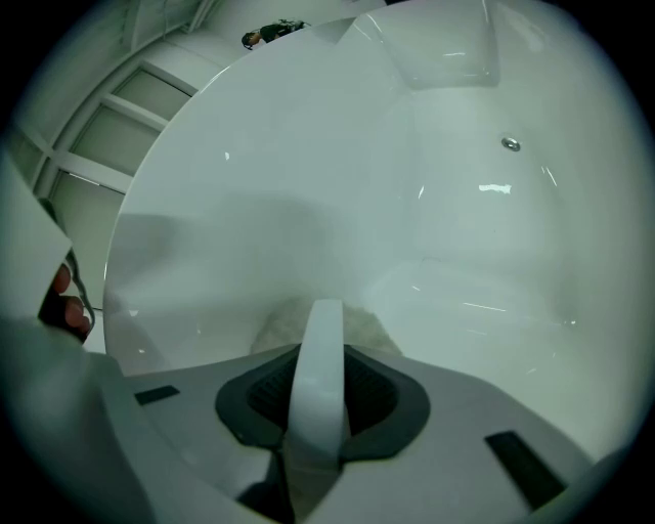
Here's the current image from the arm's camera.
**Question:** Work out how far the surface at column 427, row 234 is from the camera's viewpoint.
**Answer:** roughly 33.8 centimeters

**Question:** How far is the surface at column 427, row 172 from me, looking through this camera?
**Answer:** roughly 36.4 centimeters

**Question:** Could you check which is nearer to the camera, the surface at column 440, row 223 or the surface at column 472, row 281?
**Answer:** the surface at column 472, row 281

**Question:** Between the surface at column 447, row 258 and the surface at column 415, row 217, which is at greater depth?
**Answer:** the surface at column 415, row 217

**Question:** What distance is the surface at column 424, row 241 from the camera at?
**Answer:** roughly 33.8 centimeters

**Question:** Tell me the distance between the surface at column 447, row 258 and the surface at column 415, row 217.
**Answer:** roughly 13.1 centimeters

